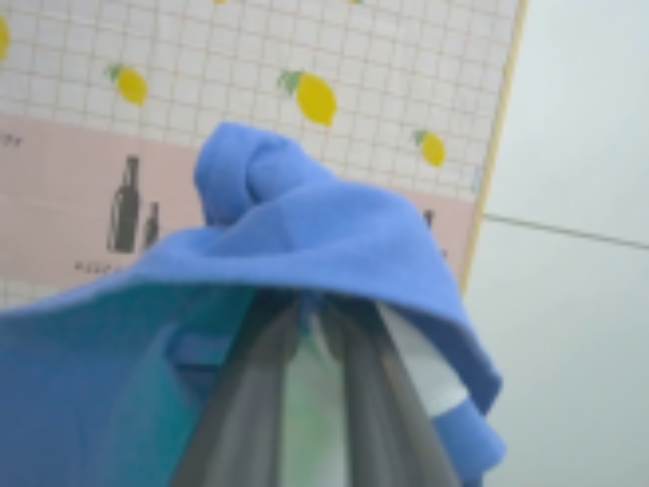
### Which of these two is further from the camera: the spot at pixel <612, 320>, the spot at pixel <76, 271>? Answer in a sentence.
Of the spot at pixel <612, 320> and the spot at pixel <76, 271>, the camera is farther from the spot at pixel <612, 320>.

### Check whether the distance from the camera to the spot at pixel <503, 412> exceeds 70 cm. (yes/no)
Yes.

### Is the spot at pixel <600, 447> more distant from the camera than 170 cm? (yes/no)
No.

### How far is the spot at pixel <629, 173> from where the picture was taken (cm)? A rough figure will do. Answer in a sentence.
The spot at pixel <629, 173> is at a depth of 107 cm.

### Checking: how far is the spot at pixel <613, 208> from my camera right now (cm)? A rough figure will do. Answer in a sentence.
Relative to the camera, the spot at pixel <613, 208> sits at a depth of 108 cm.

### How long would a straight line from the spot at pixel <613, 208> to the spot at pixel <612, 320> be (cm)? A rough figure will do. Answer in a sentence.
As the crow flies, the spot at pixel <613, 208> to the spot at pixel <612, 320> is 33 cm.

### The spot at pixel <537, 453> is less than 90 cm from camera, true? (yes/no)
No.

